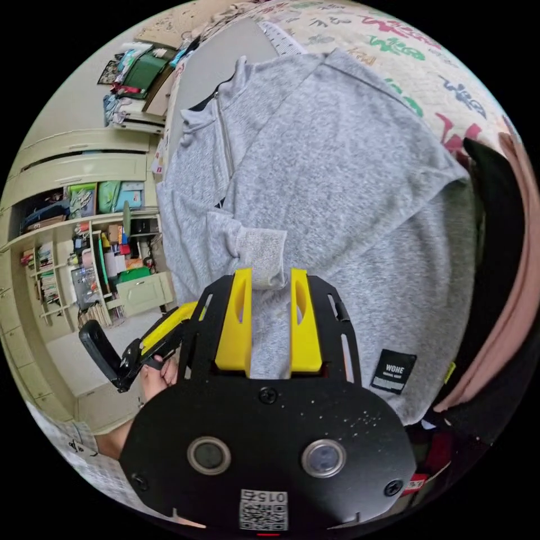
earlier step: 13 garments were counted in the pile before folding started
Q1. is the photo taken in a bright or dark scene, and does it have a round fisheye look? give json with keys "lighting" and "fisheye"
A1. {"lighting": "bright", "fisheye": true}

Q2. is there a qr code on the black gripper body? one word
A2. yes

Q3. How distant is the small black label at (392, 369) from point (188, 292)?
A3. 44.1 centimetres.

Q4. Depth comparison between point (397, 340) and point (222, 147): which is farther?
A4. Point (222, 147).

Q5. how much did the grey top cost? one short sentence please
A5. i can't tell what the grey top cost from this photo.

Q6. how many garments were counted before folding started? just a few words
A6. 13 garments

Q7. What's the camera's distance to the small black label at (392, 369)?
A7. 15.0 centimetres.

